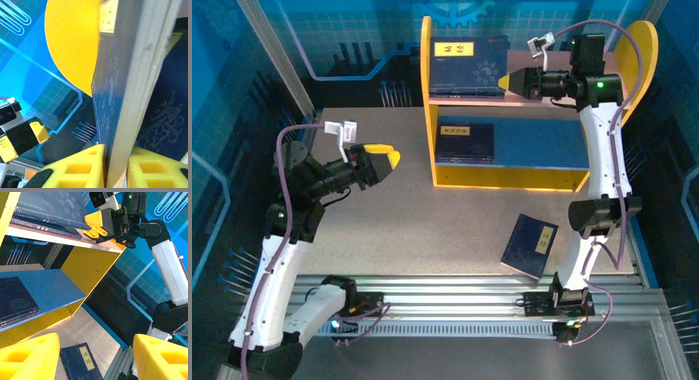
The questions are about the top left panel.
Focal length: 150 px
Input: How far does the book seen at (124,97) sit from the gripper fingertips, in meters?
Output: 0.05 m.
